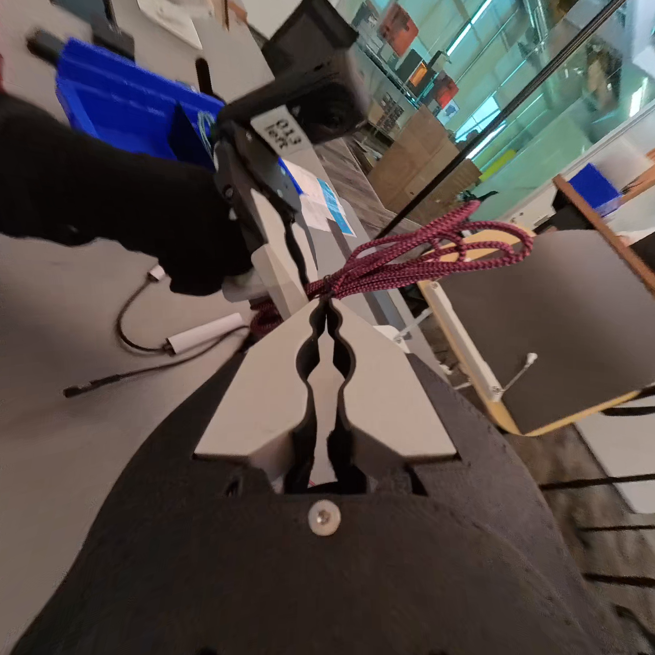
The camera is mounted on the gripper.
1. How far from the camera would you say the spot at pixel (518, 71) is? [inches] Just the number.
161.1
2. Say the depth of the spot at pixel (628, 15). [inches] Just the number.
96.0
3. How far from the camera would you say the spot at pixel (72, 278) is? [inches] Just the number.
11.8
